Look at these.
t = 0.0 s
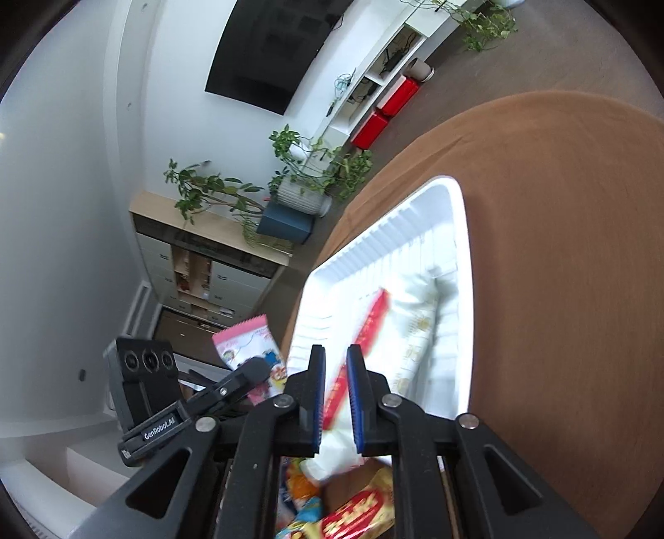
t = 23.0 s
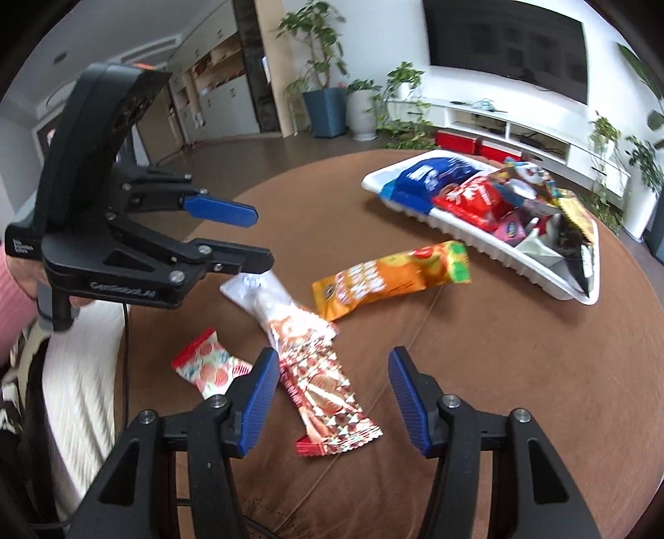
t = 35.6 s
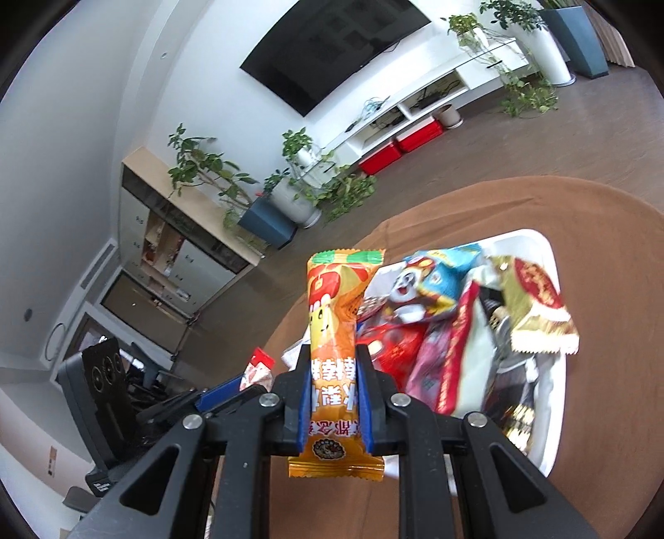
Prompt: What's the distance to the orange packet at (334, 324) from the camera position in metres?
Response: approximately 0.11 m

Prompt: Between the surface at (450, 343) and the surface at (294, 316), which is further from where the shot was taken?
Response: the surface at (294, 316)

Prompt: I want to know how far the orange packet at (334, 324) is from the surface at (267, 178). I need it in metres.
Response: approximately 2.26 m

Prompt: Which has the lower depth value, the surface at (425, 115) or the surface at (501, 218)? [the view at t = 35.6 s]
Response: the surface at (501, 218)

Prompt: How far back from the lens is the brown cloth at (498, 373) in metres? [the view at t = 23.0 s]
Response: approximately 0.13 m

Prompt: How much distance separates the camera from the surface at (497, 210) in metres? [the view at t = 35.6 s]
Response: approximately 0.24 m

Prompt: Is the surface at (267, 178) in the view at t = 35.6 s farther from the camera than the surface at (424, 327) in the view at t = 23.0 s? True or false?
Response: true

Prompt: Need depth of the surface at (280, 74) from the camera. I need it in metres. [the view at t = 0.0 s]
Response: approximately 1.36 m

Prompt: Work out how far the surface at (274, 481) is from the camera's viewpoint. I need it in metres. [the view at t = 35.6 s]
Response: approximately 0.25 m

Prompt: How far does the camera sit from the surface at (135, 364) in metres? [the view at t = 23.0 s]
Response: approximately 0.16 m

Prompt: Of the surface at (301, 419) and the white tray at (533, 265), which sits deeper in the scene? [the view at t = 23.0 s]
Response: the white tray at (533, 265)

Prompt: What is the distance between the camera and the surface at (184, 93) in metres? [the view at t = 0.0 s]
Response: approximately 1.43 m

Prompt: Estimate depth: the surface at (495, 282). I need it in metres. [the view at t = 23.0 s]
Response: approximately 0.18 m

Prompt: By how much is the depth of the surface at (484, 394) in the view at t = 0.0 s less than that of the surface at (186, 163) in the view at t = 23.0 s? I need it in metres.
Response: 2.65 m

